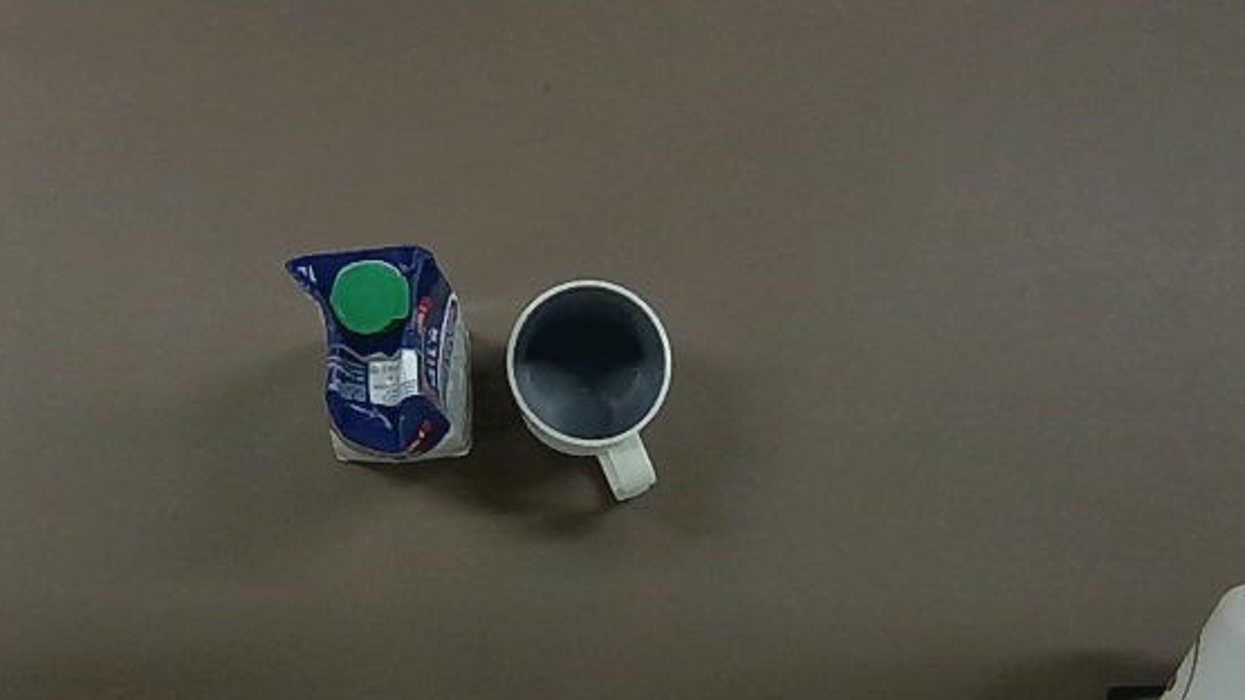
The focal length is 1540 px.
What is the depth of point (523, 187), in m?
0.876
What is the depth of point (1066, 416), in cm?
85.3
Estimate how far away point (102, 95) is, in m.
0.879
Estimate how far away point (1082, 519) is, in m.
0.849
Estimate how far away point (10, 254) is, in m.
0.872
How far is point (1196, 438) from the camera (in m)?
0.852
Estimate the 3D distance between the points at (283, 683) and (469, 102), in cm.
34.3
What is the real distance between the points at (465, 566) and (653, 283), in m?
0.190
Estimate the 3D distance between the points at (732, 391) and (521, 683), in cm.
19.9
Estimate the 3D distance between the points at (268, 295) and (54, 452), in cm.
14.6
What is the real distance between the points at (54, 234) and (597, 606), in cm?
37.3
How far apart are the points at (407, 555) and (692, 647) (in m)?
0.165
